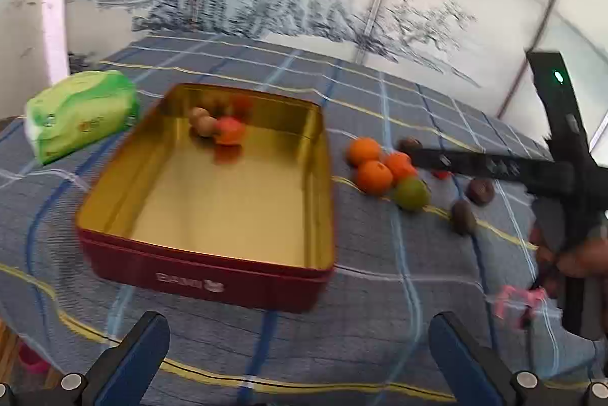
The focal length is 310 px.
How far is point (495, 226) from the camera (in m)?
0.341
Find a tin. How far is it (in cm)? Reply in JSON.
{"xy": [200, 255], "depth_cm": 16.8}
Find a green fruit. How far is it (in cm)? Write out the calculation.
Location: (412, 194)
Endpoints: (398, 181), (424, 207)
Span in the image = √((424 − 398)² + (207 − 181)²) = 37 px
Actual span ≈ 3.8 cm
Depth = focal length × actual span / span in the image = 310 × 3.8 / 37 = 31.8 cm
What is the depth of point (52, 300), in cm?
17.0
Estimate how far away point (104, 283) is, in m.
0.189
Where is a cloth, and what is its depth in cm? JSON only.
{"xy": [353, 314], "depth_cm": 21.7}
